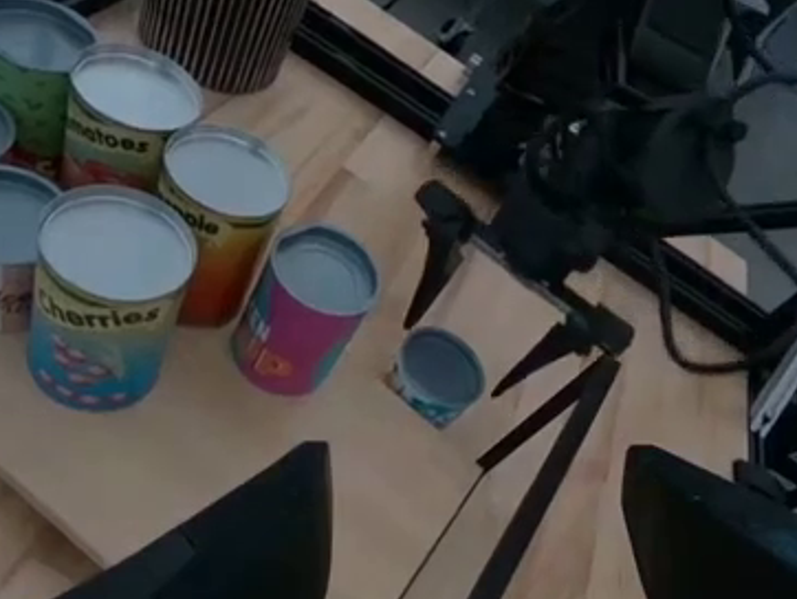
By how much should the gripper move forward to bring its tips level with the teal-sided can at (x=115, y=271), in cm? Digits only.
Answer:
20.6
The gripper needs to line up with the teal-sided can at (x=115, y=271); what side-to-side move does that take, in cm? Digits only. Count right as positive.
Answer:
-14.5
